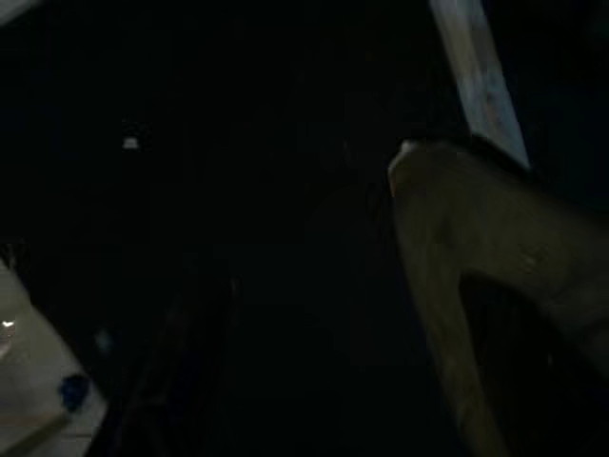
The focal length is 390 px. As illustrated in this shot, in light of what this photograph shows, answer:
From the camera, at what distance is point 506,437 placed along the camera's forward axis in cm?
8.2

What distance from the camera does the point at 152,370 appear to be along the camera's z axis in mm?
68
